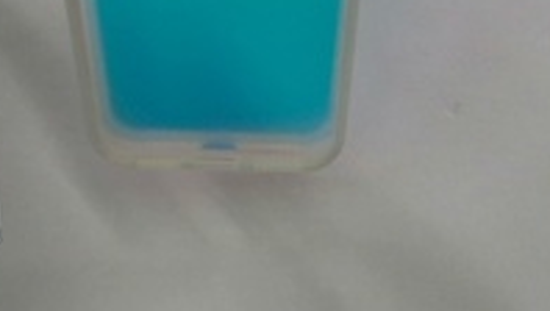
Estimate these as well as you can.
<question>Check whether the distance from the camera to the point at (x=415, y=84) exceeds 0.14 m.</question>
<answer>yes</answer>
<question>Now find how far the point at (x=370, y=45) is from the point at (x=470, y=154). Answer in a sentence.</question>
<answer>From the point at (x=470, y=154) to the point at (x=370, y=45) it is 0.058 m.</answer>
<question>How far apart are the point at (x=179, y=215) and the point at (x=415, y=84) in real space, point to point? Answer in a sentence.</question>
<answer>The distance from the point at (x=179, y=215) to the point at (x=415, y=84) is 0.099 m.</answer>
